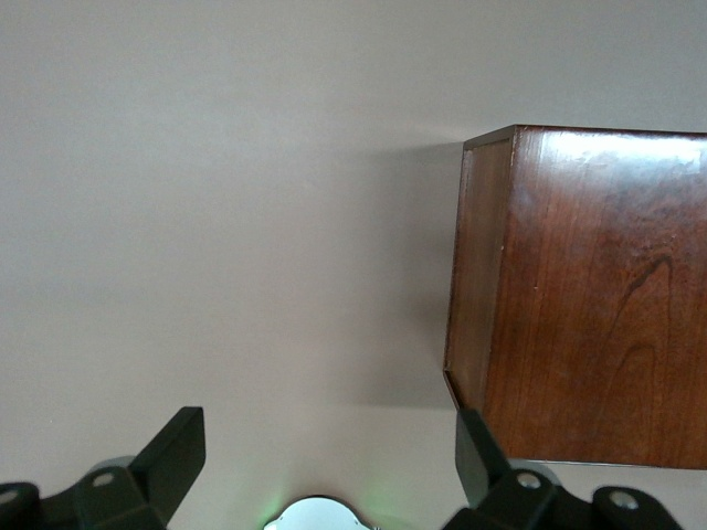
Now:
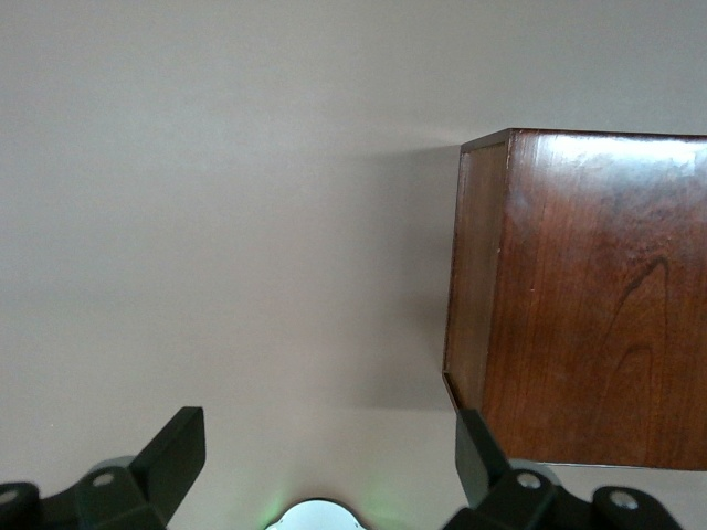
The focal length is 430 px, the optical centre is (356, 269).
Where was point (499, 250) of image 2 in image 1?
[503, 247]
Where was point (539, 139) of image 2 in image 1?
[544, 136]
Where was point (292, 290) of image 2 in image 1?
[293, 287]
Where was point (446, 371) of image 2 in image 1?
[447, 369]
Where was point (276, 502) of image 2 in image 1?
[276, 500]
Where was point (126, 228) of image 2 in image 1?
[126, 223]
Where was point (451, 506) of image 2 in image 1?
[451, 505]
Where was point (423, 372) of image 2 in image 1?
[424, 370]
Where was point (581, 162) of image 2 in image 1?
[586, 160]
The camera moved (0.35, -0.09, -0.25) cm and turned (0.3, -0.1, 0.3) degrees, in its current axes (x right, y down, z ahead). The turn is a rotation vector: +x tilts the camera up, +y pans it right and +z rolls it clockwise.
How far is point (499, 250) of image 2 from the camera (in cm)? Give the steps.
Match in image 1: (503, 247)
Lens distortion: small
With the camera's turn undone = (503, 247) rotated by (-0.3, 0.1, -0.3) degrees = (504, 248)
Parallax in x = 504 - 499 = 5 px, too small to triangulate
Estimated depth: about 41.1 cm
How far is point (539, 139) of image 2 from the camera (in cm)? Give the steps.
Match in image 1: (544, 136)
Lens distortion: small
With the camera's turn undone = (544, 136) rotated by (-0.3, 0.1, -0.3) degrees = (544, 137)
Parallax in x = 544 - 539 = 5 px, too small to triangulate
Estimated depth: about 38.9 cm
